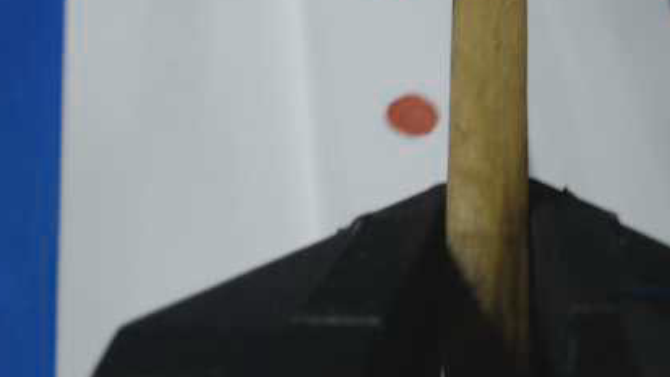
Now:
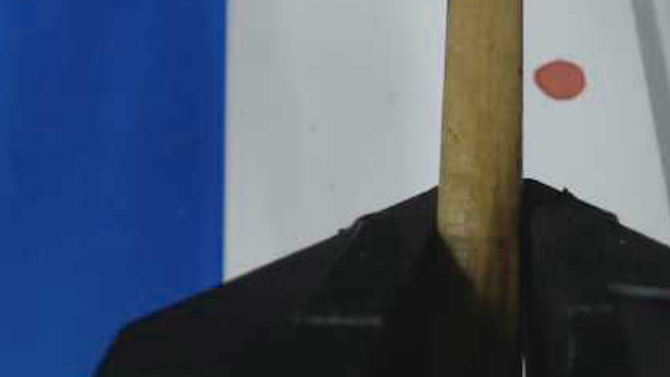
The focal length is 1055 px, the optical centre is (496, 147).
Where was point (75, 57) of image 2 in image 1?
out of view
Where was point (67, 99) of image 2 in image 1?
out of view
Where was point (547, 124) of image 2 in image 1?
[374, 17]
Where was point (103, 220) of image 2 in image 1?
out of view
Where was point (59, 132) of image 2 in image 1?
out of view
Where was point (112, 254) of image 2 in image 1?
out of view
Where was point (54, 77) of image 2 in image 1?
out of view
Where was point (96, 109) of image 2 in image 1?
out of view
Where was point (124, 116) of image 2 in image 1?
out of view
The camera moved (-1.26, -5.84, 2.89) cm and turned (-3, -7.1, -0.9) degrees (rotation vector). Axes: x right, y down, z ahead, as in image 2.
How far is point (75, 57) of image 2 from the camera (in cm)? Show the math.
Match in image 1: out of view, so can't triangulate
Depth ≈ 36.6 cm
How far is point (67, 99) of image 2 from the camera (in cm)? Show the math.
Match in image 1: out of view, so can't triangulate
Depth ≈ 35.8 cm
